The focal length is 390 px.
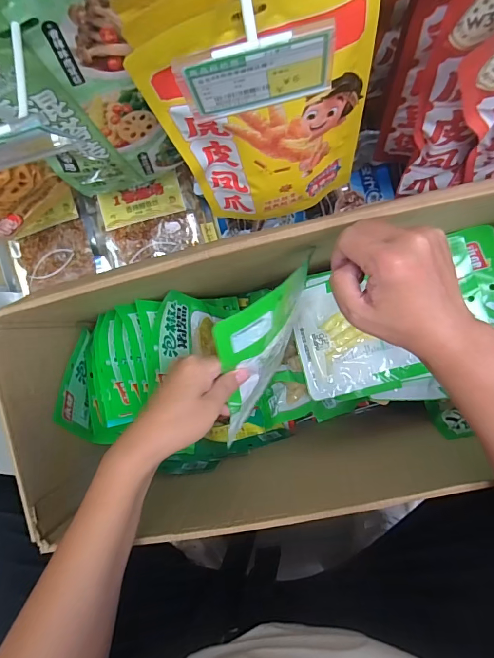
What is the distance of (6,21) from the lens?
25.8 cm

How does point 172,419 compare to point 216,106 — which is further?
point 172,419

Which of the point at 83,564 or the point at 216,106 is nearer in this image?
the point at 216,106

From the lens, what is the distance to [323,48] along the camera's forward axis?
7.48 inches

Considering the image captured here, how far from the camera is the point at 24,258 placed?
0.640m

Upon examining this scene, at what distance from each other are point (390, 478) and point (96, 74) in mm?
580

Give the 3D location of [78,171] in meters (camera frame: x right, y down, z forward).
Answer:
(-0.187, -0.175, 0.435)

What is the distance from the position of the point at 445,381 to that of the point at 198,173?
28.1 centimetres

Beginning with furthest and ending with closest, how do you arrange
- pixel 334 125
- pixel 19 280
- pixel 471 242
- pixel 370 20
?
pixel 19 280
pixel 471 242
pixel 334 125
pixel 370 20

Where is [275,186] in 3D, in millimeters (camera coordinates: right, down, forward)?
(28, -145, 398)

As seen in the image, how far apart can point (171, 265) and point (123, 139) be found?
0.156m

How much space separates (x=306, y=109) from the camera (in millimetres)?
310

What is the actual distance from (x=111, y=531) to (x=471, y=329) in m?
0.319

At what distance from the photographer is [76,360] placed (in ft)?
1.647

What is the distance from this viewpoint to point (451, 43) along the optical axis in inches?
9.95

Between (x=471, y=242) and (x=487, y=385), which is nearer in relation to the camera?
(x=487, y=385)

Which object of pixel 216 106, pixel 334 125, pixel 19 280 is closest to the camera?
pixel 216 106

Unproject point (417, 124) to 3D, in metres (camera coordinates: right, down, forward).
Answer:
(0.141, -0.169, 0.324)

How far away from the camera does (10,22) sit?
0.259 metres

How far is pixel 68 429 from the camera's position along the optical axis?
1.517ft

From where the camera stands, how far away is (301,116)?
315 millimetres

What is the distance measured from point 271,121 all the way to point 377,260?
0.475ft

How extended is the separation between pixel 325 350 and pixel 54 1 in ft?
1.434
